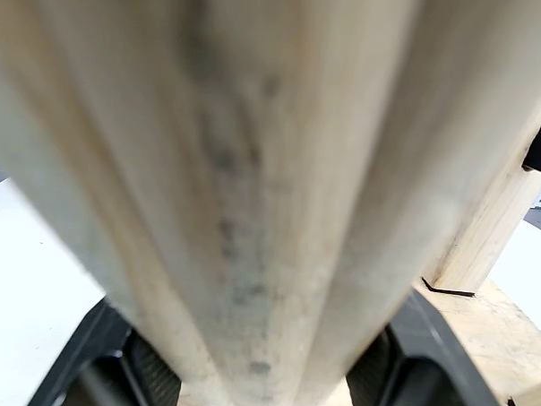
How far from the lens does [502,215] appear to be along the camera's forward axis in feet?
0.590

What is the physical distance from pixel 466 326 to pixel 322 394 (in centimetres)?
14.1

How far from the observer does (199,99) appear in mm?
32

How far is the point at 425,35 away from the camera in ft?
0.100

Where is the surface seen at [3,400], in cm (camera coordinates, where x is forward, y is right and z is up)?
(10.8, -11.7, -8.6)

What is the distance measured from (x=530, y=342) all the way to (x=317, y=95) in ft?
0.706

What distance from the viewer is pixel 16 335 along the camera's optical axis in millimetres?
136

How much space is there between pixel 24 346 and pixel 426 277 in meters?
0.252

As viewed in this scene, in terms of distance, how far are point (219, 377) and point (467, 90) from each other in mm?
72

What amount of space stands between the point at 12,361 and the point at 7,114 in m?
0.156

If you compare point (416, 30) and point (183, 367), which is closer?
point (416, 30)

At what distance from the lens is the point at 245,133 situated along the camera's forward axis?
3.4 cm

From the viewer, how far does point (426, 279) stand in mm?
201

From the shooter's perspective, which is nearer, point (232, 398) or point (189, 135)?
point (189, 135)

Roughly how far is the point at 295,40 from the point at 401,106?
0.58 inches

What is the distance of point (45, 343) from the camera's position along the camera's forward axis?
0.441 feet

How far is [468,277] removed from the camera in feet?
0.631

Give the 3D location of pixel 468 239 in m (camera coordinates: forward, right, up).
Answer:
(0.186, 0.134, -0.025)

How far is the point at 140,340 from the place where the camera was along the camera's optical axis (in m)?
0.057

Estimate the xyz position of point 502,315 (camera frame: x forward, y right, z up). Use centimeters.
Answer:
(17.3, 15.0, -7.2)

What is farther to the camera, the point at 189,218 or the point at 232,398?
the point at 232,398
